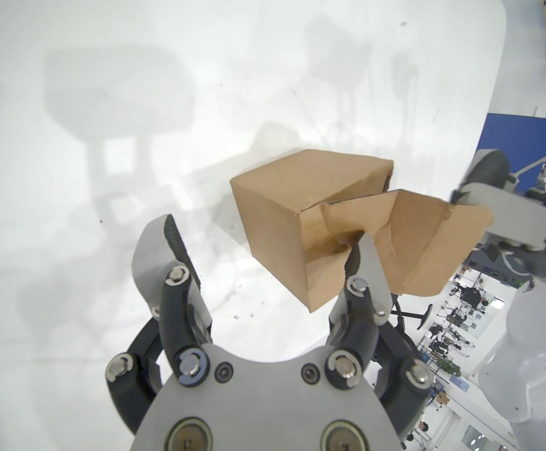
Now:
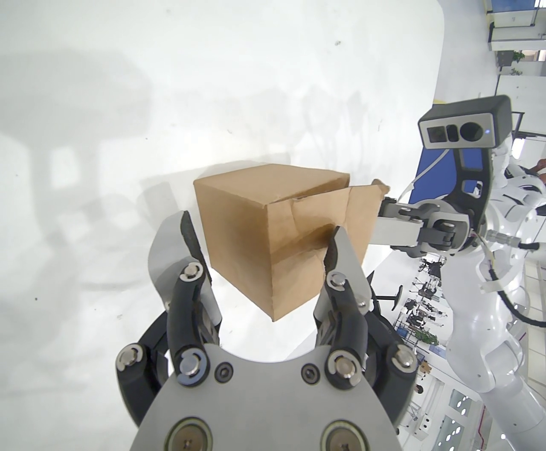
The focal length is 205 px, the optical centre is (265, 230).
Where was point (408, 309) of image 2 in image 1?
[432, 334]
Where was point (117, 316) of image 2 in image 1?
hidden
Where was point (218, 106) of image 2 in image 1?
[288, 65]
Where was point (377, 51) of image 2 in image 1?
[439, 39]
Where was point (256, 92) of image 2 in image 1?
[323, 57]
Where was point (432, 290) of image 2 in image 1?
[462, 317]
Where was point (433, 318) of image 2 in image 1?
[459, 347]
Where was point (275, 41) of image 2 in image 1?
[346, 12]
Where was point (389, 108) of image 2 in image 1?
[446, 100]
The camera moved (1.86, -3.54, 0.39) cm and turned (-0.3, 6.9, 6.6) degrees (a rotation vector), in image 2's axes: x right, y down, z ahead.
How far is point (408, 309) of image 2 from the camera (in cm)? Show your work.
In image 1: (432, 334)
Lens distortion: too large to triangulate
Depth by eye ≈ 690.6 cm
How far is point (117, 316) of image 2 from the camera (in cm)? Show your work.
In image 1: hidden, so can't triangulate
Depth by eye ≈ 14.3 cm
